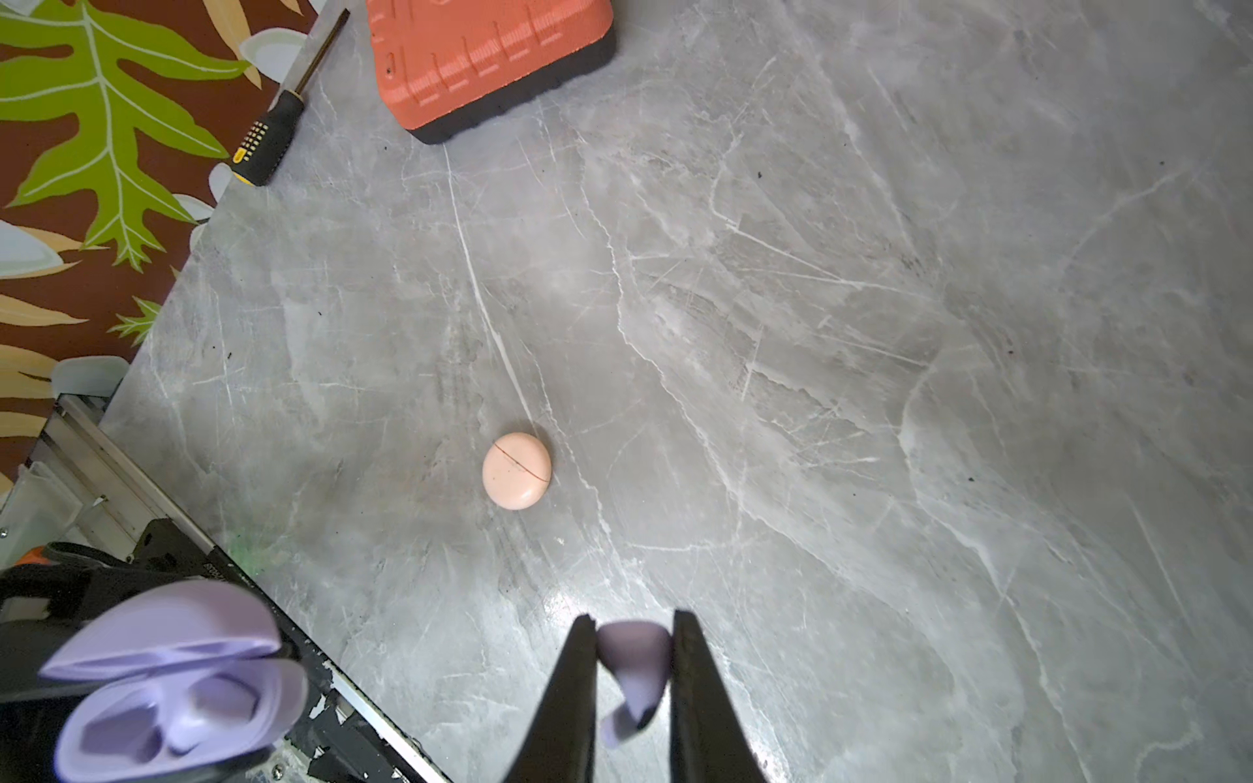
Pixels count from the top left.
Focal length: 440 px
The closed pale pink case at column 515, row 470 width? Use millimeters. around 50 millimeters
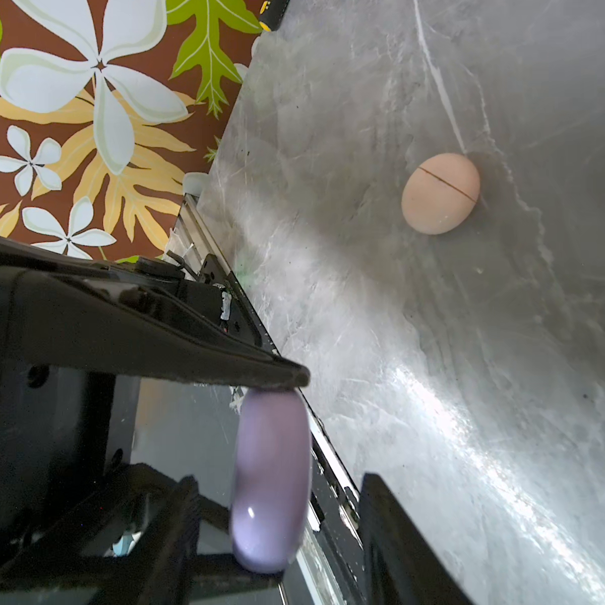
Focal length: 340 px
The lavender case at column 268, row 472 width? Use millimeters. around 20 millimeters
